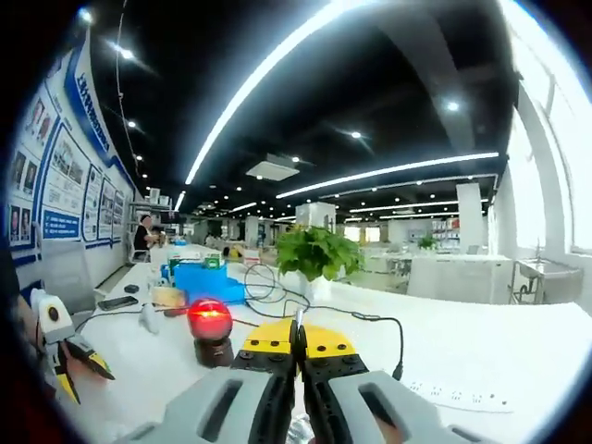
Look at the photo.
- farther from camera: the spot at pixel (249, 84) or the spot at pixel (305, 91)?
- the spot at pixel (305, 91)
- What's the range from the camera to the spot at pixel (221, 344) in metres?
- 0.29 metres
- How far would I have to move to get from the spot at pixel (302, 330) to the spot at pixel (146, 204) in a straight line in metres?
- 6.03 metres
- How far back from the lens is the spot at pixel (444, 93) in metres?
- 1.60 metres
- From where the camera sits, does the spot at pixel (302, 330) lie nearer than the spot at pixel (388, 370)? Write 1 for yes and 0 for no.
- 1
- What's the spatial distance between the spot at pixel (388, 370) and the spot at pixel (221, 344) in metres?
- 0.32 metres
